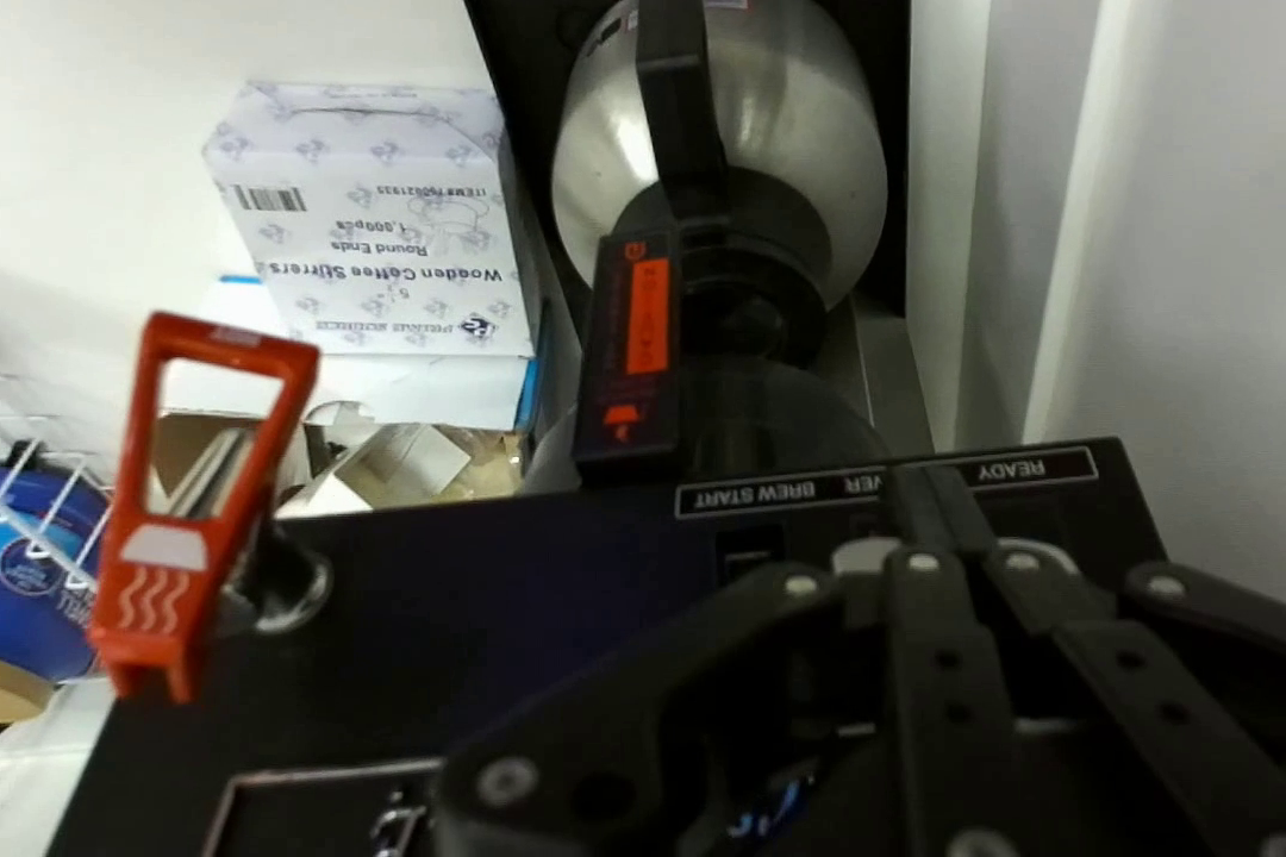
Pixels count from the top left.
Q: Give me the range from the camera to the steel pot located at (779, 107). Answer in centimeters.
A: It's 38.8 cm away.
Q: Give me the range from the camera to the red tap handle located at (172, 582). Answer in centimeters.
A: It's 14.2 cm away.
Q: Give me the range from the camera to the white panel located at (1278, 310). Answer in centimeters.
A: It's 25.0 cm away.
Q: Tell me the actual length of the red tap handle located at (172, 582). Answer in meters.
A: Around 0.063 m long.
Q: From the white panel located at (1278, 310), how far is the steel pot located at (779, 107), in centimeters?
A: It's about 22.4 cm.
